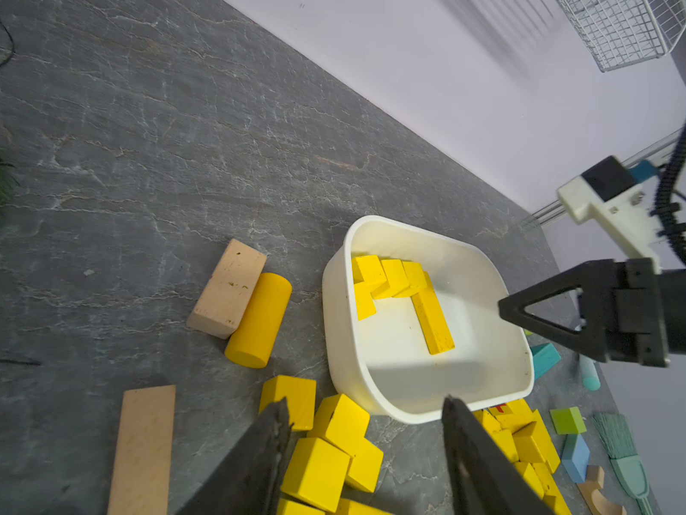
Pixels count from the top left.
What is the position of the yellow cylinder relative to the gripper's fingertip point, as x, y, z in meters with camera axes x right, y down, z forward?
(-0.073, 0.006, 0.101)

